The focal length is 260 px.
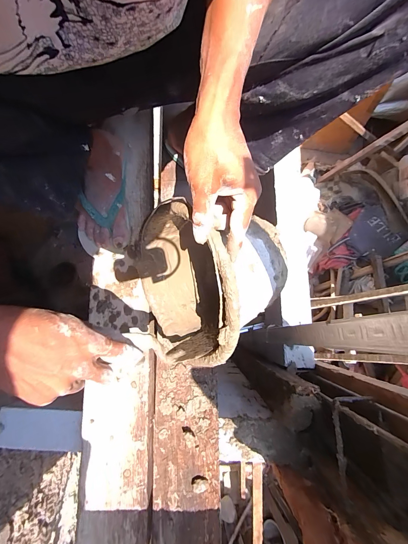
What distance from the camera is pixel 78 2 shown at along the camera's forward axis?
0.205m

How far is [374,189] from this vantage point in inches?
86.07

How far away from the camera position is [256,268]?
0.365m

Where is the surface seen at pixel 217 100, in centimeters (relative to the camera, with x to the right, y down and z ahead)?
(1.3, -15.8, 24.1)

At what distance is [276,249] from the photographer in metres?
0.412

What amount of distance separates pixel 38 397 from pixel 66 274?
263.2cm

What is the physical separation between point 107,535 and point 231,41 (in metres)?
0.700

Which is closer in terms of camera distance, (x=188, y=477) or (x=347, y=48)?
(x=347, y=48)

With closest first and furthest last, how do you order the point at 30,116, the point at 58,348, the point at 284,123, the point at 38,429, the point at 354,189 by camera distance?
1. the point at 58,348
2. the point at 30,116
3. the point at 284,123
4. the point at 38,429
5. the point at 354,189

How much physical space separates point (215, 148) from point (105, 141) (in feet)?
1.148

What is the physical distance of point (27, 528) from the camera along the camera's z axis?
94.3 cm

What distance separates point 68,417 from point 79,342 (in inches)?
14.91

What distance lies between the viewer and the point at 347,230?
2199mm

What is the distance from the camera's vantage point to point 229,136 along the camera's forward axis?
249 mm

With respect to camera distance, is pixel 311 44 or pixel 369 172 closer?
pixel 311 44

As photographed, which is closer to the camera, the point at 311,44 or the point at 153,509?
the point at 311,44

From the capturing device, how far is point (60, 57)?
9.82 inches

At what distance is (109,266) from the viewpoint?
530 millimetres

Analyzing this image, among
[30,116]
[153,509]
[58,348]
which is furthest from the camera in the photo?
[153,509]

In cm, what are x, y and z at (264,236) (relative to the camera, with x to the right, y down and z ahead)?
(9.5, -5.5, 40.7)

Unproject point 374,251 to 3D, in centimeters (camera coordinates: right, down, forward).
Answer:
(131.4, -15.5, 201.6)

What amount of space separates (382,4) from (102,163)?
0.436 m

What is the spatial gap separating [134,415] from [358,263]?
2088 millimetres
